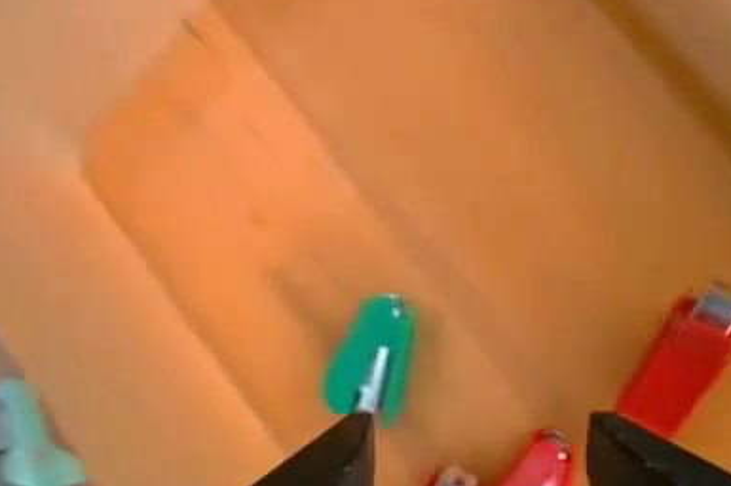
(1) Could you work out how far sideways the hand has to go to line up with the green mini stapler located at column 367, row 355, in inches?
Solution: Around 1.2 in left.
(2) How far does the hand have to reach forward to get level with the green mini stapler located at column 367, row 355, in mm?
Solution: 77 mm from the fingertips.
